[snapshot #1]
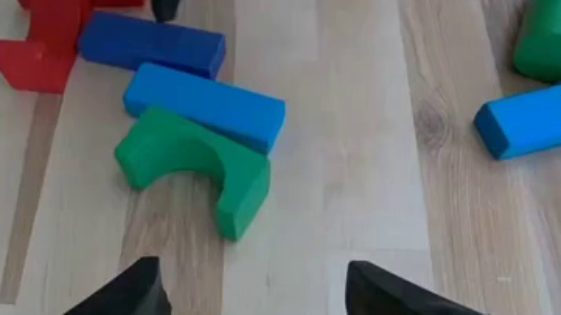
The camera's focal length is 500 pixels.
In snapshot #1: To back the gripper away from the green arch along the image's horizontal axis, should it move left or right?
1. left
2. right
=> 2.
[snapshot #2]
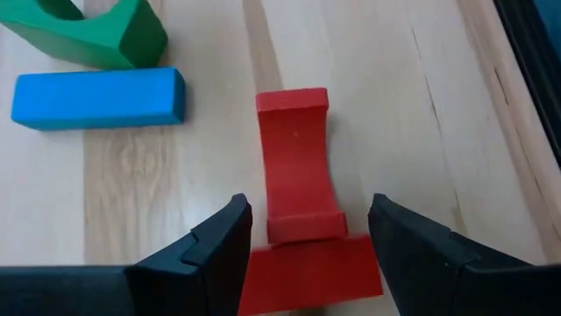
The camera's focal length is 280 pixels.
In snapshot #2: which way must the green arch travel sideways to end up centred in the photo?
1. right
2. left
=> 1.
